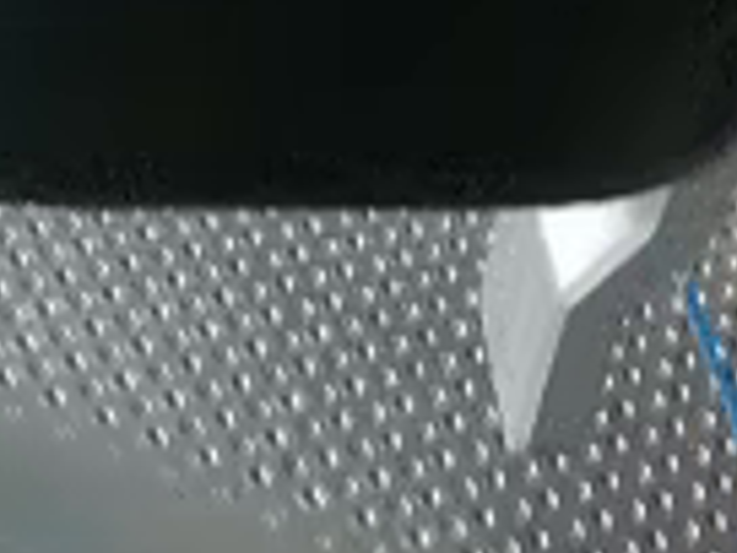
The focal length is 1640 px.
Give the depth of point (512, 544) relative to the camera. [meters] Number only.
0.598
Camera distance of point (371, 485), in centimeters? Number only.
59.9
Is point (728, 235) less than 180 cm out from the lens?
yep
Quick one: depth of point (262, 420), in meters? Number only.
0.608
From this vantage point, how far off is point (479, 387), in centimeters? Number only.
64.9
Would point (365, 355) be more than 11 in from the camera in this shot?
yep
